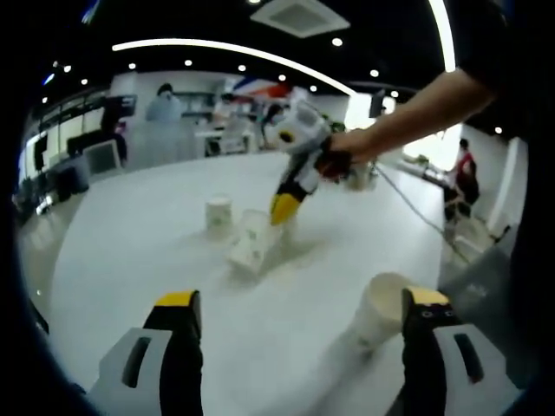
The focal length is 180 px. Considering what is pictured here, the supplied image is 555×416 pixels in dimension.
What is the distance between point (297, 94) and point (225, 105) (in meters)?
2.786

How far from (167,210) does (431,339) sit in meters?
0.554

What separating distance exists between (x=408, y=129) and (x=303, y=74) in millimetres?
6199

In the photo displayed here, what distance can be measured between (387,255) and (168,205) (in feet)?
1.944

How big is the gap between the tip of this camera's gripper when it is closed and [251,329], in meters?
0.137

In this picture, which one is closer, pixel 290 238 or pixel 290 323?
pixel 290 323

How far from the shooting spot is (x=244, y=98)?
451.1cm

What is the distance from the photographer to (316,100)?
5.783 meters

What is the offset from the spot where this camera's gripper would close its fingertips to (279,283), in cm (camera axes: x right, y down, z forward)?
(-2.5, 6.3, 15.7)

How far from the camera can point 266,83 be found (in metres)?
4.744

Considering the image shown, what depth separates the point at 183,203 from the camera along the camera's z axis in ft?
1.521

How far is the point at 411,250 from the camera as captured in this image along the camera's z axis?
41.1 centimetres

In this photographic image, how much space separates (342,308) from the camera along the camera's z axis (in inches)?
9.85

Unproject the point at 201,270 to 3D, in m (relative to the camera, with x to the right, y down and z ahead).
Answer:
(-0.161, 0.097, 0.271)

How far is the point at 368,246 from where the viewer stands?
409 mm

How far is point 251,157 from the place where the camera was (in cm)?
112.5

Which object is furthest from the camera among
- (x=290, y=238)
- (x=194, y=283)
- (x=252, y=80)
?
(x=252, y=80)

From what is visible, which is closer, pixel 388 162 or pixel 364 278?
pixel 364 278

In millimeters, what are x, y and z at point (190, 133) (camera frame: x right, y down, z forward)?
(-632, -475, 884)

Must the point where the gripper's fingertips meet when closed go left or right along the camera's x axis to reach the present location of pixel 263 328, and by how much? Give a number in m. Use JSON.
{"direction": "left", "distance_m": 0.042}

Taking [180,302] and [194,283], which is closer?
[180,302]

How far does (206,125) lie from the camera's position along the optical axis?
4.063 meters

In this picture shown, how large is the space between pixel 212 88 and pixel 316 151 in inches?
209.50

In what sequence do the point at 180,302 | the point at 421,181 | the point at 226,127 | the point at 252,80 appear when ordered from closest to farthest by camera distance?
the point at 180,302, the point at 421,181, the point at 226,127, the point at 252,80

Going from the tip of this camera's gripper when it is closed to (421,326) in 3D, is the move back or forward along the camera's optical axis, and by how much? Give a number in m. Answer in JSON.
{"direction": "back", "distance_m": 0.067}

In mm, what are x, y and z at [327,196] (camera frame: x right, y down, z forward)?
(110, -62, 663)

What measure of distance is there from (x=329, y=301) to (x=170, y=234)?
349 mm
